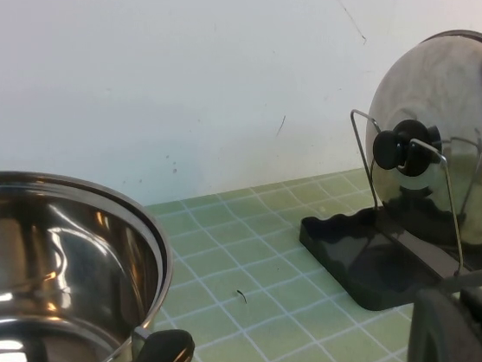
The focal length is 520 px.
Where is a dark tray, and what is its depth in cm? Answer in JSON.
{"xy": [382, 265], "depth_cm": 56.5}
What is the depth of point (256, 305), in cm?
50.8
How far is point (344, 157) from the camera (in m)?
0.76
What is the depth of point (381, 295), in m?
0.50
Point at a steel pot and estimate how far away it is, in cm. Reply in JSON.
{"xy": [74, 259], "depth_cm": 42.0}
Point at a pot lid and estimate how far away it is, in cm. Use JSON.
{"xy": [455, 94], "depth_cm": 47.6}
